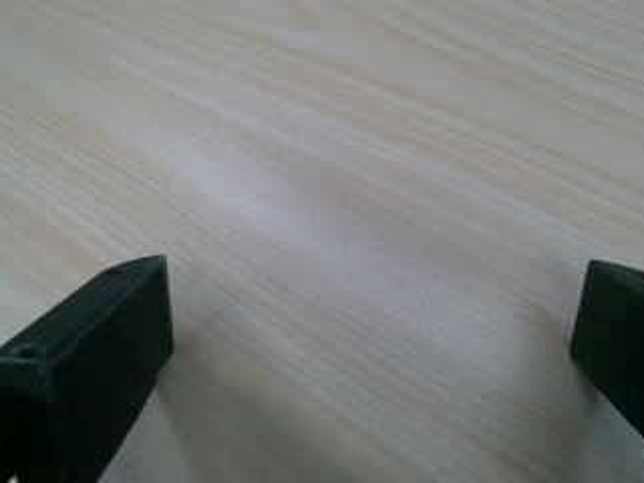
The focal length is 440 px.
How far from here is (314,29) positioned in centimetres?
14.9

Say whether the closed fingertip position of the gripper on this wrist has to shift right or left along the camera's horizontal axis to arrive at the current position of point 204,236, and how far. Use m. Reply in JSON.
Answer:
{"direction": "left", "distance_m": 0.041}

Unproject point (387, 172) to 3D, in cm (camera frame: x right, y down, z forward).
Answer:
(1.8, -1.9, 12.2)

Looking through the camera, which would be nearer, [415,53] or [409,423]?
[409,423]

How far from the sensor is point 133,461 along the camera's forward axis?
0.089 meters

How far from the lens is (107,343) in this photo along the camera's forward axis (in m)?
0.063

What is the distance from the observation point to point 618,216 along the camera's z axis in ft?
0.372

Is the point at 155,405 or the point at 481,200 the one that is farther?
the point at 481,200

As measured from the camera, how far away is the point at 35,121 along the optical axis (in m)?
0.132

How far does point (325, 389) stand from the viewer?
0.095 m

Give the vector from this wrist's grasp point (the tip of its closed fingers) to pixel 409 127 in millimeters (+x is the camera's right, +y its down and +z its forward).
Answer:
(16, -40, 17)

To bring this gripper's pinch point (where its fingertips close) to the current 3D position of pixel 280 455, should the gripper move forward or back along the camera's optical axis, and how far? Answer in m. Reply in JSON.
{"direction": "back", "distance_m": 0.023}

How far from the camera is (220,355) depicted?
0.325 feet

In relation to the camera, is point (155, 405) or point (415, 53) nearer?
point (155, 405)

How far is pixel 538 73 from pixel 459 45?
0.088 ft

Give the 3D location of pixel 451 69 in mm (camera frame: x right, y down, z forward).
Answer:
(42, -55, 140)

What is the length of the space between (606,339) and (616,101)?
0.297ft

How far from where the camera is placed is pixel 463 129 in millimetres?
128

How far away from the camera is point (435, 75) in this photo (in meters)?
0.138

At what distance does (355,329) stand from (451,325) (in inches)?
0.89

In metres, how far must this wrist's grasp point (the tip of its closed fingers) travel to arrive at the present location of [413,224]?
0.017

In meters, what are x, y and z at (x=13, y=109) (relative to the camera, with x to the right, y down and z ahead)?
(-0.095, -0.040, 0.134)

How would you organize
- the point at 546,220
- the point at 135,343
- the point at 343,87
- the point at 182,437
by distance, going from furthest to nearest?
the point at 343,87, the point at 546,220, the point at 182,437, the point at 135,343

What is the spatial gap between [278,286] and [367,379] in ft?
0.098

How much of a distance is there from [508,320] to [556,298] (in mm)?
14

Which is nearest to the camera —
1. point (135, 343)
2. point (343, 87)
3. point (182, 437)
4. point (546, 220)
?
point (135, 343)

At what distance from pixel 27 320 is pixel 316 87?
10.1 centimetres
